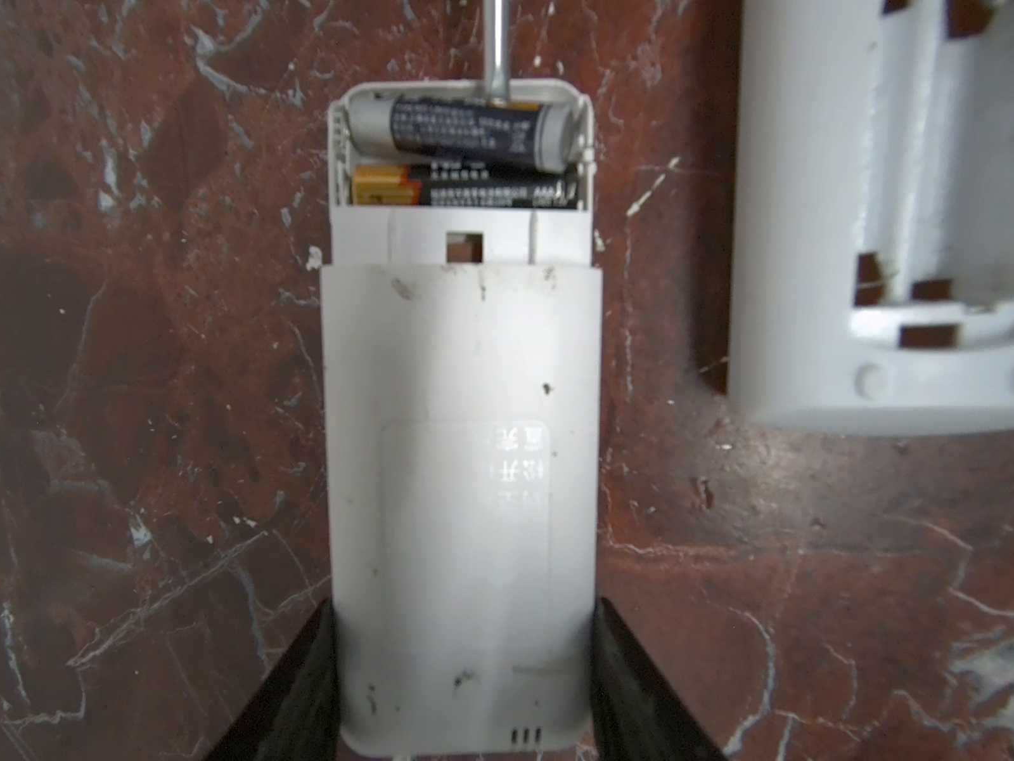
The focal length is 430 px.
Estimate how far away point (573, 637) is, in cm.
8.4
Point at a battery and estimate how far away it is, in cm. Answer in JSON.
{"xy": [520, 133], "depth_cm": 7.7}
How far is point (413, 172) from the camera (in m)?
0.08
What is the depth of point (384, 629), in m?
0.08
